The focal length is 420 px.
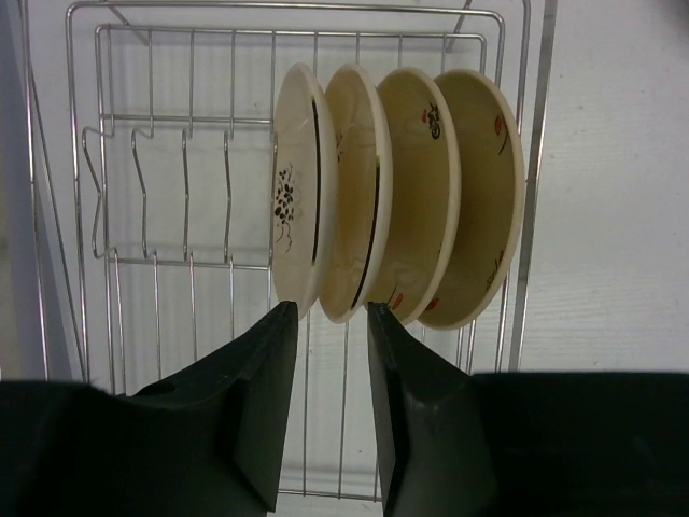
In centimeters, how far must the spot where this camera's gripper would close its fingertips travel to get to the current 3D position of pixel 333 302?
7.6

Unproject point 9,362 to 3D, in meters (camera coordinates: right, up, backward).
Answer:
(-0.284, -0.082, -0.349)

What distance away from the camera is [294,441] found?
0.365m

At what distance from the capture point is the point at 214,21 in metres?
0.318

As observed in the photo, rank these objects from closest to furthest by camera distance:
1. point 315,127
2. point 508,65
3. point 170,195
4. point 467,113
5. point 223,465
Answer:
point 223,465
point 315,127
point 467,113
point 508,65
point 170,195

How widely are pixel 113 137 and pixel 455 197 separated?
285mm

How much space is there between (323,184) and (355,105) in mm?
49

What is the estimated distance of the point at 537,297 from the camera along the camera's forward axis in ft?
1.107

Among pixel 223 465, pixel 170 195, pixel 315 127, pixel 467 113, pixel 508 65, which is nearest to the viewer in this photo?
pixel 223 465

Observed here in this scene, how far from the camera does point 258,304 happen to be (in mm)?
348

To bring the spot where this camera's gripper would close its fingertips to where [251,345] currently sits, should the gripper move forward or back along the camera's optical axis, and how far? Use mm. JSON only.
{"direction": "back", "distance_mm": 49}

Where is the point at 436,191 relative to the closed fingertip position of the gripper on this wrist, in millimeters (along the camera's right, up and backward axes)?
(47, 50, -44)

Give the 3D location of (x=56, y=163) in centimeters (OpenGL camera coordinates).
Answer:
(-23.8, 8.3, -33.9)

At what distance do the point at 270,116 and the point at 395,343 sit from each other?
10.53 inches

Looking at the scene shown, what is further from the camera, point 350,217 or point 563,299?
point 563,299

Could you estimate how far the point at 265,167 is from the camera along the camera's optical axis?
33.2 cm

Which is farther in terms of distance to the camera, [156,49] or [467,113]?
[156,49]

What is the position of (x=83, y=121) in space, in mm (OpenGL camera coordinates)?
(-211, 115, -333)

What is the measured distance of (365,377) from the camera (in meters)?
0.353

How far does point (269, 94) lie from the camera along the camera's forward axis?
323mm

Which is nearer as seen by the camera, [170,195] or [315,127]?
[315,127]

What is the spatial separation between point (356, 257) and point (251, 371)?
0.122 m

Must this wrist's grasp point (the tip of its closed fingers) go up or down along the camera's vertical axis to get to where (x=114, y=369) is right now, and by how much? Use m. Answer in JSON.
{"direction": "down", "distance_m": 0.076}

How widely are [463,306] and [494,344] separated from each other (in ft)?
0.488

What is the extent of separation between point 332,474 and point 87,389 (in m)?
0.376

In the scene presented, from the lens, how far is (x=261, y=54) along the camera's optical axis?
1.048 ft

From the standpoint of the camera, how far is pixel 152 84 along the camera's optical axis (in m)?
0.324
